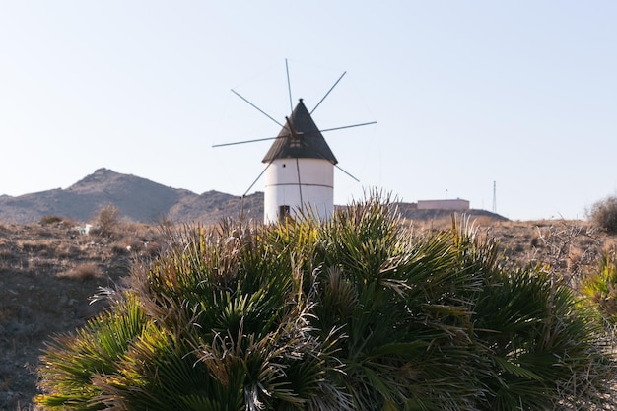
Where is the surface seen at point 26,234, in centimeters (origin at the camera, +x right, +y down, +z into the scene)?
(-1339, 136, 3338)

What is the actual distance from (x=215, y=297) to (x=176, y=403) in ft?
3.47

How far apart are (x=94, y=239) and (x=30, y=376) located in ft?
48.1

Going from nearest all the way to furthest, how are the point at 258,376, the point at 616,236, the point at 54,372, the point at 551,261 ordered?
1. the point at 258,376
2. the point at 54,372
3. the point at 551,261
4. the point at 616,236

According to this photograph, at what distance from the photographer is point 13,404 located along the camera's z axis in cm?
1705

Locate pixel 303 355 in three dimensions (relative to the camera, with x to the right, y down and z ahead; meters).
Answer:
(-0.05, 1.39, 6.51)

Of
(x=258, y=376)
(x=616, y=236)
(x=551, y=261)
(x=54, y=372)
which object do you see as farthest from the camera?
(x=616, y=236)

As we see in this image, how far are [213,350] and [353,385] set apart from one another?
5.07 ft

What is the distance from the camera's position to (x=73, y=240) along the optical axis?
32.5 metres

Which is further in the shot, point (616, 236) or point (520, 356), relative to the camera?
point (616, 236)

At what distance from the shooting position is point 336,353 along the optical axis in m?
6.98

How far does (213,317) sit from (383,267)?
185 centimetres

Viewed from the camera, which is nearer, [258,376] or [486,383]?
[258,376]

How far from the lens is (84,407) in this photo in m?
7.04

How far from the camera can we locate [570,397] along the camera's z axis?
820 centimetres

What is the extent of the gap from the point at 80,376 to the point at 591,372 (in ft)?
19.0

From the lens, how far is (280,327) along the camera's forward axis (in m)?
6.53

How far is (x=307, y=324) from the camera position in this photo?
6.57 meters

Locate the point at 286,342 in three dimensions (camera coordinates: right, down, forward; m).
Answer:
(-0.21, 1.28, 6.59)

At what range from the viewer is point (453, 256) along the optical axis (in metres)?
8.07

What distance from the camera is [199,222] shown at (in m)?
8.45

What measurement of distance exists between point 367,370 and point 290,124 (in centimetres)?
2934

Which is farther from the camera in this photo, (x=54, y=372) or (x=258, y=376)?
(x=54, y=372)
